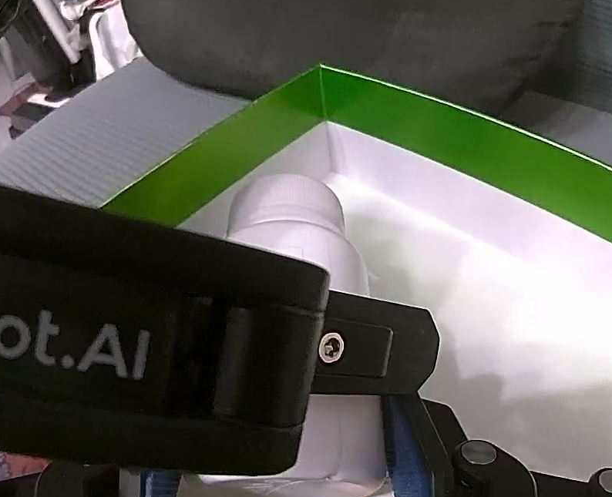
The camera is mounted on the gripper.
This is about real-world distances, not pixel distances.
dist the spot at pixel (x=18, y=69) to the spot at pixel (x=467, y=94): 1.875 m
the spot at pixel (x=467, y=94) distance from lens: 0.241 m
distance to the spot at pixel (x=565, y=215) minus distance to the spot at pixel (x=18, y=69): -1.343 m
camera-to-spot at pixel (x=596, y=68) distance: 0.334 m
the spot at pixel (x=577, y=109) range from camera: 0.319 m
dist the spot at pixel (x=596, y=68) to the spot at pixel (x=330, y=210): 0.349 m
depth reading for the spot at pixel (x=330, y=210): 0.132 m
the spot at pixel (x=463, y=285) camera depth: 0.212 m
